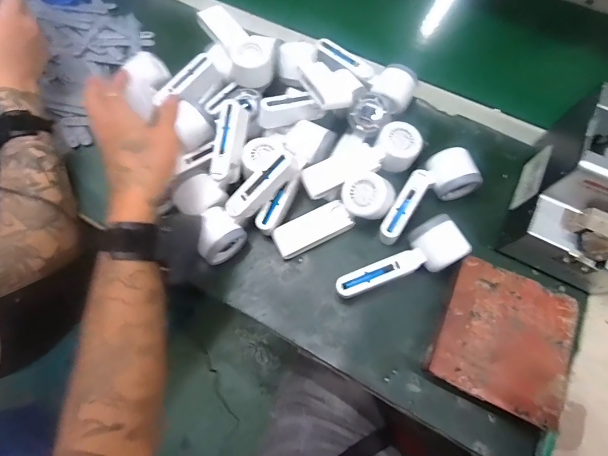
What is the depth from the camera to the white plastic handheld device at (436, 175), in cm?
48.1
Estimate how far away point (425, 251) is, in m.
0.42
